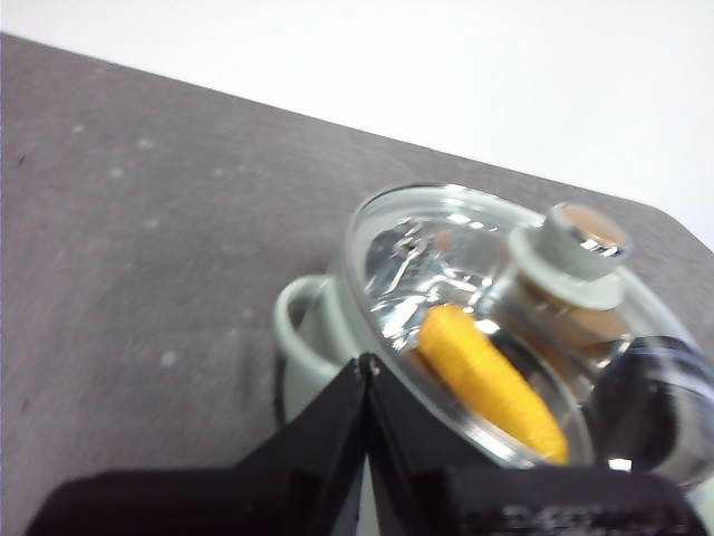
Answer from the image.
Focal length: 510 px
A string stretched from the lid seen at (446, 257) to the yellow corn seen at (485, 381) would measure 10.4 cm.
A string stretched from the spot at (634, 98) to the spot at (627, 284) would measure 66.2 cm.
A string stretched from the spot at (471, 105) to the spot at (402, 268) would measure 55.1 cm.
A string stretched from the spot at (498, 37) to the spot at (270, 356) would measure 62.2 cm.
